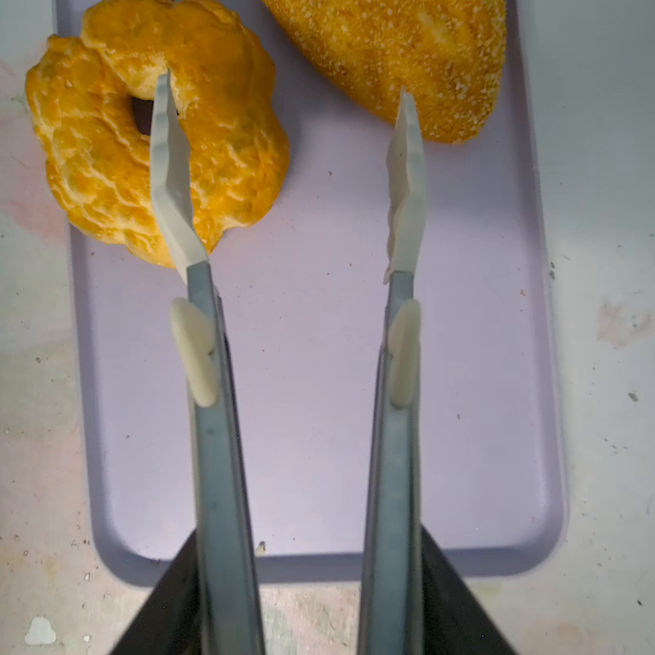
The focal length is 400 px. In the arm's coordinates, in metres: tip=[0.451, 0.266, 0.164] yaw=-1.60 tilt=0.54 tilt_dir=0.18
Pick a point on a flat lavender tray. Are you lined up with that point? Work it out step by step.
Flat lavender tray: pixel (309, 404)
Spot straight below the gripper: (298, 546)
Error right in the image ~ -0.011 m (measured parallel to the ground, though from here the point appears right of the landing spot)
Error up in the image ~ 0.011 m
Image right, in the arm's axes = (cos(yaw), sin(yaw)) = (cos(-1.60), sin(-1.60)) = (-0.029, -1.000)
Image up, in the arm's axes = (-sin(yaw), cos(yaw)) = (1.000, -0.029)
Move = error right * image right + error up * image up = -0.011 * (-0.029, -1.000) + 0.011 * (1.000, -0.029) = (0.011, 0.011) m
Goal = tip + move = (0.451, 0.266) + (0.011, 0.011) = (0.462, 0.277) m
Distance to move = sqrt(0.011**2 + 0.011**2) = 0.016 m
Lined up (within 0.02 m)? 0.016 < 0.02, so yes
